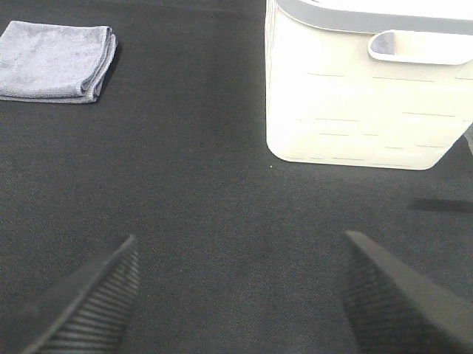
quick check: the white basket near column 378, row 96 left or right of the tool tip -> Right, no doubt.
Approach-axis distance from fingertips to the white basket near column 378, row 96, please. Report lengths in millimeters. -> Roughly 255 mm ahead of the tips.
